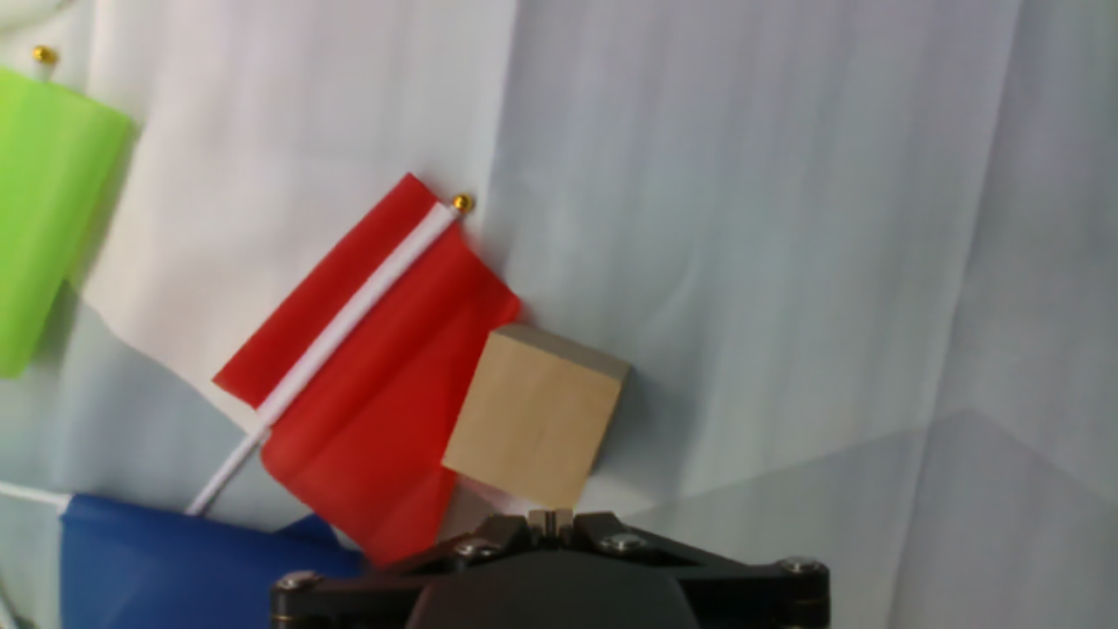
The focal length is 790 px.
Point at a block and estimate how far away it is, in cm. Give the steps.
Location: (545, 387)
Edges: (468, 390), (599, 439)
Apparent size = √((599 - 468)² + (439 - 390)²) = 140 px
True size ≈ 5.6 cm
Depth = focal length · true size / apparent size = 790 · 5.6 / 140 = 31.6 cm
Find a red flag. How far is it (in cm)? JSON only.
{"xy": [355, 446], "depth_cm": 37.7}
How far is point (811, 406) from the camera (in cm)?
36.2
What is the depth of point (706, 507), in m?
0.370
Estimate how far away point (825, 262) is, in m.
0.358
